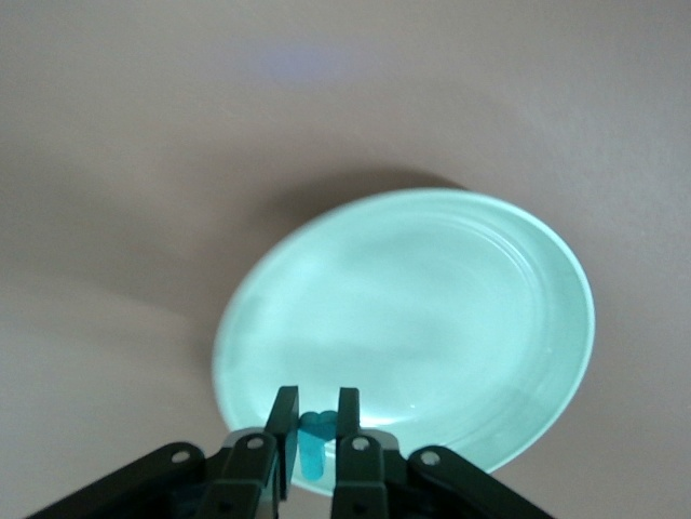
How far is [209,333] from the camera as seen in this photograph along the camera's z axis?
224 millimetres

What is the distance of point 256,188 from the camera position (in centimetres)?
19.4

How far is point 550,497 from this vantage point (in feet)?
1.031

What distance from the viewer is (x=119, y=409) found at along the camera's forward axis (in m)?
0.239

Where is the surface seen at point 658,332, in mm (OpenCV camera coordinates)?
(194, 45, 259)

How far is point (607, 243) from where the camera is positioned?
228mm

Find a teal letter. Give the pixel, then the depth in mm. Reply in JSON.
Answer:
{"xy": [314, 446], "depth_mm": 146}

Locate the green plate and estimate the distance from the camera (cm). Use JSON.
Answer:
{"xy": [432, 314], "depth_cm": 22.8}

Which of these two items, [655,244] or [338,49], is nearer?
[338,49]

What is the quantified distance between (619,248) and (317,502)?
25.2 centimetres

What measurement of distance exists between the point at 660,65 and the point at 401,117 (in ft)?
0.404

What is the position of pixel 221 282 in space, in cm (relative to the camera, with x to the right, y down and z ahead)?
(-6.4, 1.1, 21.2)

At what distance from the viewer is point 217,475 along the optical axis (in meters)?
0.111

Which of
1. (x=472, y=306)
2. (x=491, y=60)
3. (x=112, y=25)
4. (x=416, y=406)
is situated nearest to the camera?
(x=112, y=25)

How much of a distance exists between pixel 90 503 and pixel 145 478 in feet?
0.039

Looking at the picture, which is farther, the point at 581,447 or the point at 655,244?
the point at 581,447

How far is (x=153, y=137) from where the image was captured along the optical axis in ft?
0.595

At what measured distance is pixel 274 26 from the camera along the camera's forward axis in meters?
0.169

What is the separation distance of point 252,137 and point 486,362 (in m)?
0.179
